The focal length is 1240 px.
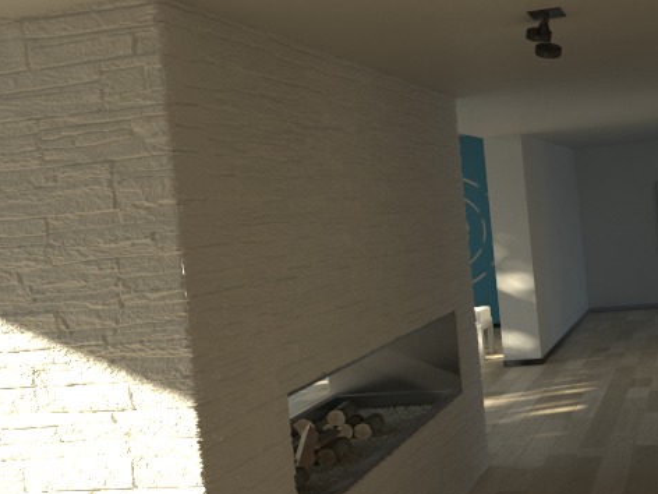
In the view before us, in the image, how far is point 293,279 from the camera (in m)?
3.73

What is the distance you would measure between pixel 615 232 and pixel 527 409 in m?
6.83

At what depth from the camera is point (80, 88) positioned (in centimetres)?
303

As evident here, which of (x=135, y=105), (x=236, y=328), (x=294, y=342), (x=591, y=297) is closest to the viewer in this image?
(x=135, y=105)

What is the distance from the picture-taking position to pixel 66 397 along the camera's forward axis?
308 cm

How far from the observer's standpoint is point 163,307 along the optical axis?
3.00 m

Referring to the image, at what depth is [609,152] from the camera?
14.6m

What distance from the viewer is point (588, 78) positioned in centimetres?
615

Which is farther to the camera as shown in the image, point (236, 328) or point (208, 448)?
point (236, 328)

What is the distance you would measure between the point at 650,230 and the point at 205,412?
40.1 ft

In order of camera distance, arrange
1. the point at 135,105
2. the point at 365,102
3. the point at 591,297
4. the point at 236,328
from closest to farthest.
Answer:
the point at 135,105 → the point at 236,328 → the point at 365,102 → the point at 591,297

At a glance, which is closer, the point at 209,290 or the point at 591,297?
the point at 209,290

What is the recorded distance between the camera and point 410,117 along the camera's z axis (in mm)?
5451

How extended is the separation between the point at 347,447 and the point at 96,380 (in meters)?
2.09

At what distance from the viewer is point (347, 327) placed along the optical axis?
14.0ft

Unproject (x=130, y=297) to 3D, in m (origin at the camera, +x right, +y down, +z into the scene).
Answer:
(-0.49, 0.12, 3.02)

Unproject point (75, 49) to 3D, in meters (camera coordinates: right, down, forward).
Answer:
(-0.62, -0.48, 3.03)

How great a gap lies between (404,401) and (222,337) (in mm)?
3074

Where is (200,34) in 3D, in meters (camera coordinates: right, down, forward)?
(-0.34, -0.55, 3.22)

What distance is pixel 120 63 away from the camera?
2.99 m

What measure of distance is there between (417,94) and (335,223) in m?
1.59

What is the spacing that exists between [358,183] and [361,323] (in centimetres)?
52

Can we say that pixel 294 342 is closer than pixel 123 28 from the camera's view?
No
